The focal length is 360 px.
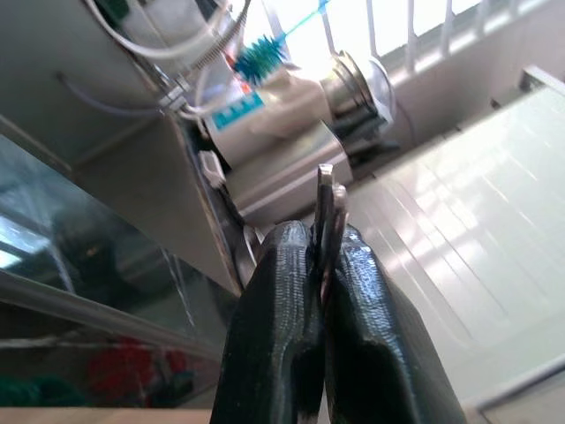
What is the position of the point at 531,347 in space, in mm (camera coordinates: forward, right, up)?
(674, 475, -261)

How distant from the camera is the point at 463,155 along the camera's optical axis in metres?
0.920

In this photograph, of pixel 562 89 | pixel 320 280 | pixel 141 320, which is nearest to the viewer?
pixel 320 280

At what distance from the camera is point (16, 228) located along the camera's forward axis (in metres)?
0.135

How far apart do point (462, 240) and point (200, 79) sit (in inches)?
25.87

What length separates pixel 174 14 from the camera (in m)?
0.590

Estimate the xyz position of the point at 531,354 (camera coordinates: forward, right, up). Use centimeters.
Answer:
(66.9, 47.2, -27.3)

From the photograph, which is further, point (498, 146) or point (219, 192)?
point (498, 146)

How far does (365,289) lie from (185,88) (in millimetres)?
514

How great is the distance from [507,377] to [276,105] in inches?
26.46

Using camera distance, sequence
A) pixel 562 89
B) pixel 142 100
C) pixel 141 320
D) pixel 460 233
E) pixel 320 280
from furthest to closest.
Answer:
pixel 562 89 → pixel 460 233 → pixel 142 100 → pixel 141 320 → pixel 320 280

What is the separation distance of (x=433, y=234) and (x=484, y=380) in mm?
315

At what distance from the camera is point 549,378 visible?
67.8 centimetres

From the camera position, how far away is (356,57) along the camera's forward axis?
0.707 meters

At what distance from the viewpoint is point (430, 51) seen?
3.042 ft

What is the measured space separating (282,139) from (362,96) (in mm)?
177

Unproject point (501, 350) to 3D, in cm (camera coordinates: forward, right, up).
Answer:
(68.4, 42.4, -27.0)

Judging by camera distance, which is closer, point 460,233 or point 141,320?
point 141,320

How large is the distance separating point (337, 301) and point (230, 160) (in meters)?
0.641

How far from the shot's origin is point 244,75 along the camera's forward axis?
1.839 ft

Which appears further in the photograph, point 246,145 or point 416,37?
point 416,37

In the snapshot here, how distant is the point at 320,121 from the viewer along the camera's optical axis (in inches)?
26.60

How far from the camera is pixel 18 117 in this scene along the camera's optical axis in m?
0.552
